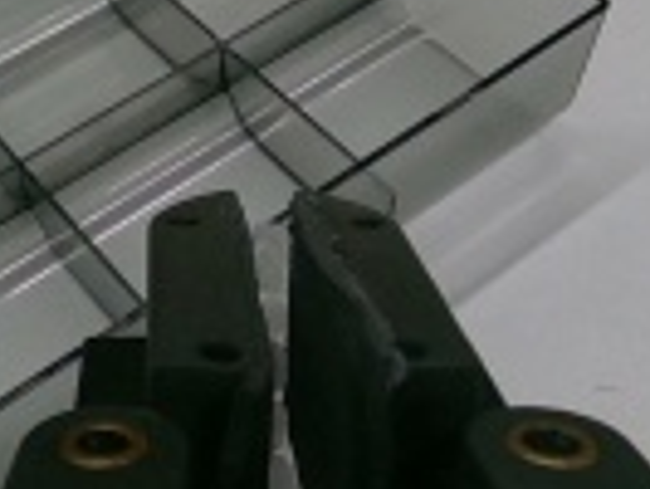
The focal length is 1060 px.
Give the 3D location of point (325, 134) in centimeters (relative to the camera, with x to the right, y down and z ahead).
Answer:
(-0.1, -2.5, 24.3)

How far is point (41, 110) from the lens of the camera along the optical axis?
27.5 cm

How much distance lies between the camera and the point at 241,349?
8.6 cm

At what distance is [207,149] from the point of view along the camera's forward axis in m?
0.266

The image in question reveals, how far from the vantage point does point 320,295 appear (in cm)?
9.8

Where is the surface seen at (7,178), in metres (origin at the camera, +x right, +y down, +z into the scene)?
(-0.074, -0.015, 0.240)

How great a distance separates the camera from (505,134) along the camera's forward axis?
0.257 m

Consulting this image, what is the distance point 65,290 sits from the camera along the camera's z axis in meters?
0.241

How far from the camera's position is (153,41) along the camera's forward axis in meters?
0.286

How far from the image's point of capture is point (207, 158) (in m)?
0.265

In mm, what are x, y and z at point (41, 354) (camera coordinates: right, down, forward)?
(-64, 25, 231)

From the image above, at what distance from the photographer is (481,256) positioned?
10.04 inches
